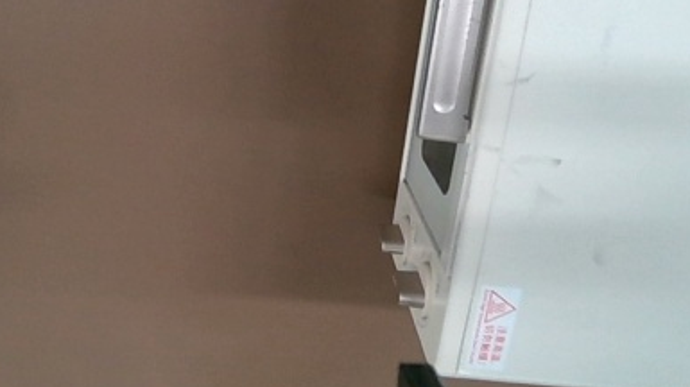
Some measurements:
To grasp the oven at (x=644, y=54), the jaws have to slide right.
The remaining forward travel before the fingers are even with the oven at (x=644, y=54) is 201 mm.
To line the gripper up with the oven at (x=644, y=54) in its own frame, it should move 207 mm to the right and 64 mm up.
